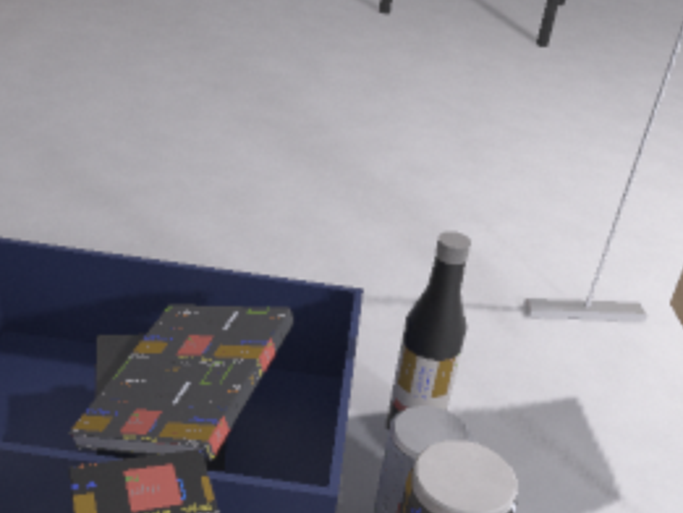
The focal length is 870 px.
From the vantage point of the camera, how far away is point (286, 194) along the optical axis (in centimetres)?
133.6

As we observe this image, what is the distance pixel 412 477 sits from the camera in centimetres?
66.7

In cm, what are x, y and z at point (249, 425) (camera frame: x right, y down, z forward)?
(-9.5, 17.5, 88.9)

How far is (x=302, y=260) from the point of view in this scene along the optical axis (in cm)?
118.2

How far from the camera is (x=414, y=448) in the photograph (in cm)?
73.1

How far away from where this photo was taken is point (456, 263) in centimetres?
79.5

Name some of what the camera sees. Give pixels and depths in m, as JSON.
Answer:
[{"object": "bottle", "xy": [433, 333], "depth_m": 0.820}]

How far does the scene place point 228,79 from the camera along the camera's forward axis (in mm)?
1702

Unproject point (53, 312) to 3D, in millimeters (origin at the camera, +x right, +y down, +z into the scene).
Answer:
(-316, 63, 959)

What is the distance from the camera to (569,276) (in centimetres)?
122.6

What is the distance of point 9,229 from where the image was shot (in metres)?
1.168
